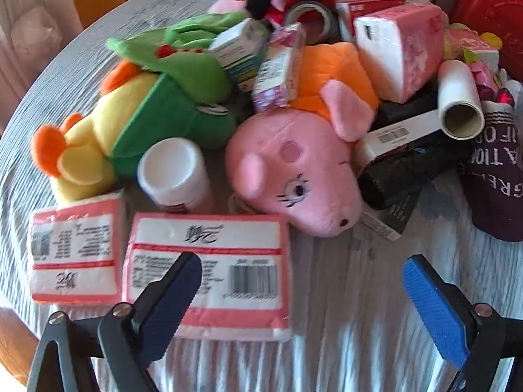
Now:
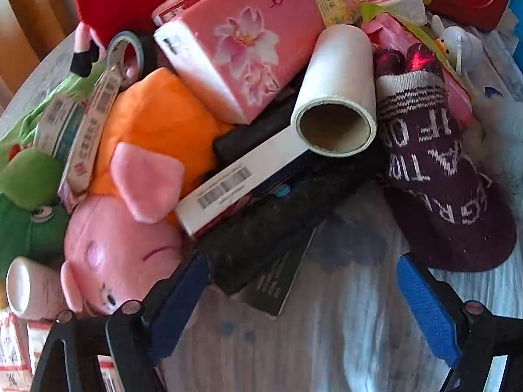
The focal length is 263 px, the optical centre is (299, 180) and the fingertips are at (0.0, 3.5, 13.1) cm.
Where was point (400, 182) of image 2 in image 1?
[480, 166]
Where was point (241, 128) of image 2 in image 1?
[394, 104]
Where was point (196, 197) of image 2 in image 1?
[376, 135]
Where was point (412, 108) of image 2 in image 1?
[500, 122]
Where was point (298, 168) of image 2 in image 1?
[427, 140]
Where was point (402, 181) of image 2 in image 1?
[482, 165]
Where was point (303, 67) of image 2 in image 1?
[432, 79]
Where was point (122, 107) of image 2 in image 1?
[325, 55]
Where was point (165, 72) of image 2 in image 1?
[353, 46]
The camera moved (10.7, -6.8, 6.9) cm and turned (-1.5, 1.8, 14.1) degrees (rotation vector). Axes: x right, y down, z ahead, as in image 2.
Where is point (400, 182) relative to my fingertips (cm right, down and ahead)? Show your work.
Match in image 1: (480, 166)
Lens distortion: too large to triangulate
Estimated depth ≈ 16.6 cm
Right of the camera ≈ 6.7 cm
Down from the camera ≈ 0.1 cm
From the fingertips = (right, down, depth) - fingertips = (6.7, 0.1, 16.6) - (0.0, 3.5, 13.1) = (6.7, -3.4, 3.5) cm
Would the fingertips close on that exact spot? no
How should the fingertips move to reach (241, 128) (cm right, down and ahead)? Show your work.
Match in image 1: (394, 104)
Lens distortion: too large to triangulate
Estimated depth ≈ 17.3 cm
Right of the camera ≈ -3.9 cm
Down from the camera ≈ -3.6 cm
From the fingertips = (right, down, depth) - fingertips = (-3.9, -3.6, 17.3) - (0.0, 3.5, 13.1) = (-3.9, -7.1, 4.2) cm
Would the fingertips close on that exact spot? no
